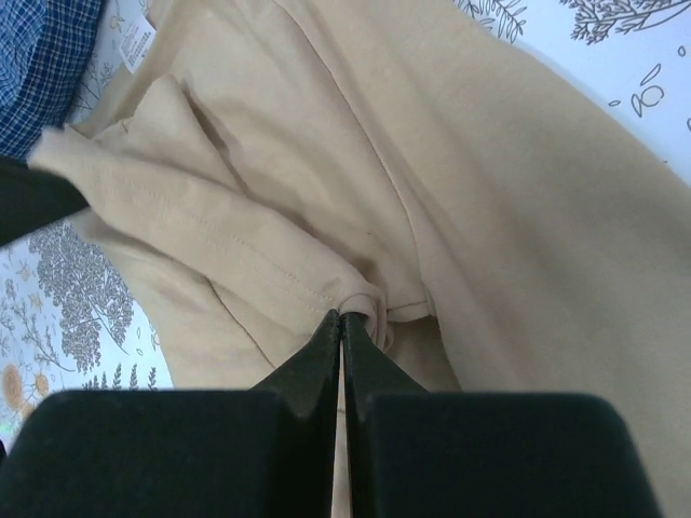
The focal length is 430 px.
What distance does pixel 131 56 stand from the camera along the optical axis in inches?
10.03

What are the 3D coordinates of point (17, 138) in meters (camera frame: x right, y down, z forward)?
(-0.226, -0.086, 0.289)

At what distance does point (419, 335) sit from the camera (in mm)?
167

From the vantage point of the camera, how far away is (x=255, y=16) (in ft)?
0.648

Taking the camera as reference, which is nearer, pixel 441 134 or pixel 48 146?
pixel 441 134

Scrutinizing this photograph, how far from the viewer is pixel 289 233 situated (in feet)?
0.556

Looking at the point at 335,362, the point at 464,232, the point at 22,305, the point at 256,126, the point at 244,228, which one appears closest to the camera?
the point at 335,362

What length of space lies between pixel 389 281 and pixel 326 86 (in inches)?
3.36

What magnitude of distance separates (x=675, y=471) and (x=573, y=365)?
4.1 cm

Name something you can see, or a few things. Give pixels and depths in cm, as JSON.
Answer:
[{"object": "care label", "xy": [135, 43], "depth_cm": 25.3}]

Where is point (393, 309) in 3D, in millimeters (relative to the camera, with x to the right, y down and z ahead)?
(18, 17, 159)

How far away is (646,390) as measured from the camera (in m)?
0.128

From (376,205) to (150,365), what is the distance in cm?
18.9

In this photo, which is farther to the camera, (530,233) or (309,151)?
(309,151)

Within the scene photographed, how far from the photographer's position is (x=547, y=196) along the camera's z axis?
0.454ft

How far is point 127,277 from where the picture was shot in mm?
228

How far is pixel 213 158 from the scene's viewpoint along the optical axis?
0.661ft
